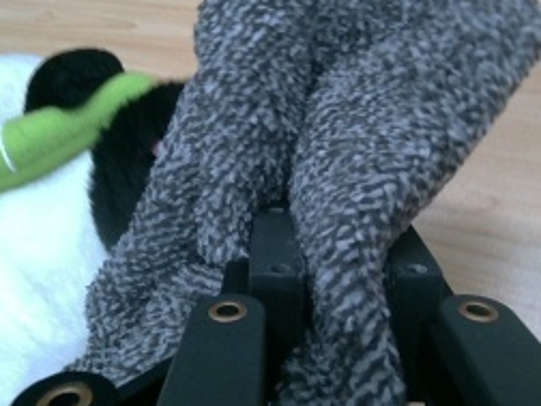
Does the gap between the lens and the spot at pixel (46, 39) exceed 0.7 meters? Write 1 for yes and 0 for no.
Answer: 0
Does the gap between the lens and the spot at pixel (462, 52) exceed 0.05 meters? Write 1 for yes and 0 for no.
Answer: 1
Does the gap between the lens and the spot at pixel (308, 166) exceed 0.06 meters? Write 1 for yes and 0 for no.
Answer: 1
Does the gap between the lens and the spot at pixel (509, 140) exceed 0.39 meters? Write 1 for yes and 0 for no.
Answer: 0
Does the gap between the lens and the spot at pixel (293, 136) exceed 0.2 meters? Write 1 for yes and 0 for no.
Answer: 0
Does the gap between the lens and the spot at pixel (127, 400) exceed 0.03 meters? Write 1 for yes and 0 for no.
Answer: 1
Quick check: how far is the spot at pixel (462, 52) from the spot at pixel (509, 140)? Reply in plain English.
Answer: Straight line: 0.114 meters.
